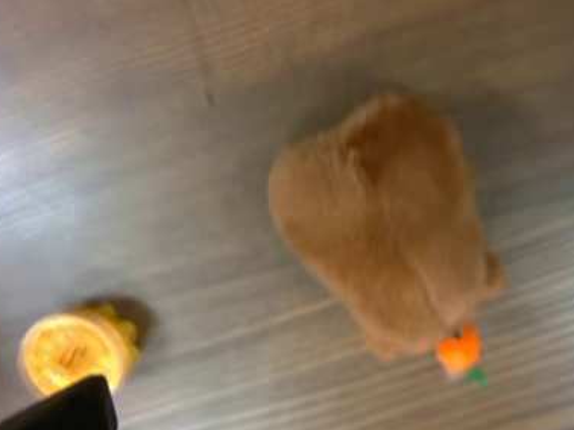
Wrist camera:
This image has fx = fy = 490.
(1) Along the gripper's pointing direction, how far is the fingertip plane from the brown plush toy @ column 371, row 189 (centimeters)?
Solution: Looks like 9.9 cm.
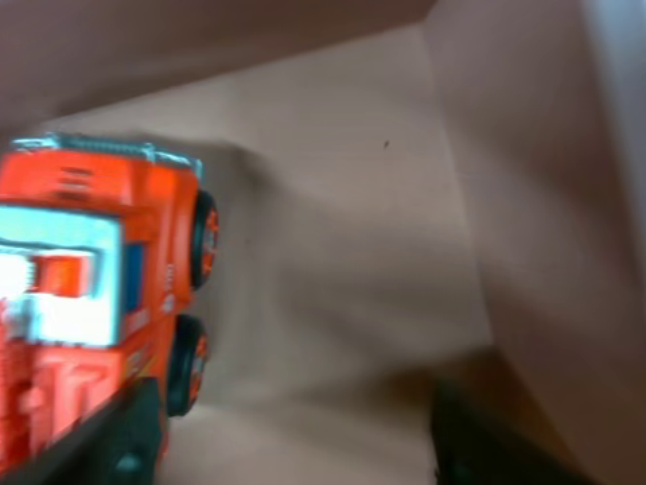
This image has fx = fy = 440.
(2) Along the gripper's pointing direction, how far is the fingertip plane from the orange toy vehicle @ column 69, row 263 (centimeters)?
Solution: Looks like 0.9 cm.
